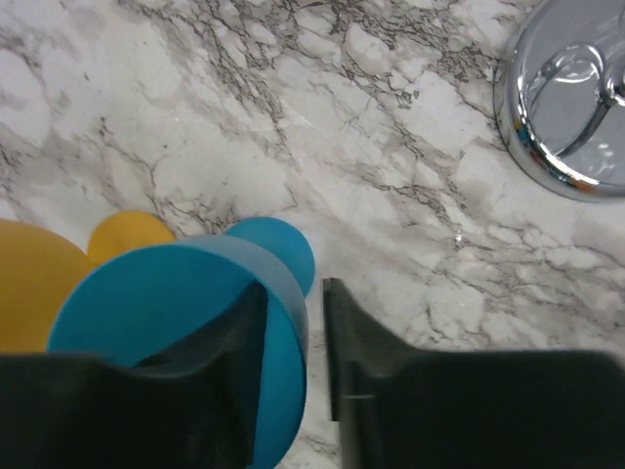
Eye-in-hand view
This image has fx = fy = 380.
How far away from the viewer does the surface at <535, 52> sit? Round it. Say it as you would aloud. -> twenty-four centimetres
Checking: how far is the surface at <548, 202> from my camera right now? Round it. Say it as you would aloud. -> twenty-six centimetres
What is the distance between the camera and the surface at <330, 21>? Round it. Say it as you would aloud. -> twenty-six centimetres
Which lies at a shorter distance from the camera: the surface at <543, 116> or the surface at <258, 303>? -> the surface at <258, 303>
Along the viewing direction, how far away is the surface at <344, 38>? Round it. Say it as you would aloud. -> twenty-six centimetres
